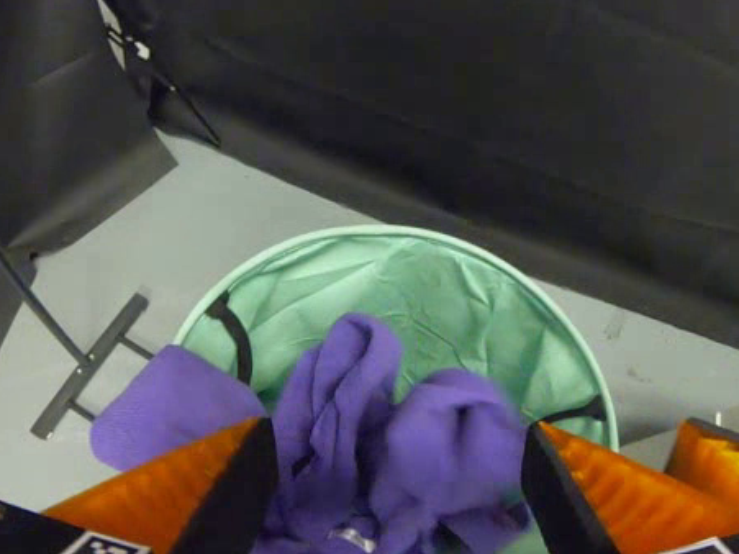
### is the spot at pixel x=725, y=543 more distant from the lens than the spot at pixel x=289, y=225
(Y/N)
N

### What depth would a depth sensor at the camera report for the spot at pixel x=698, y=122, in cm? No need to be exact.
60 cm

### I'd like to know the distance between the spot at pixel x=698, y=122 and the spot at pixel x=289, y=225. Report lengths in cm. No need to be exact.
63 cm

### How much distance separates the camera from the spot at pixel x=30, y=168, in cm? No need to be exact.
66 cm

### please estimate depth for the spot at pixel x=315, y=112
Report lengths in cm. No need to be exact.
75 cm

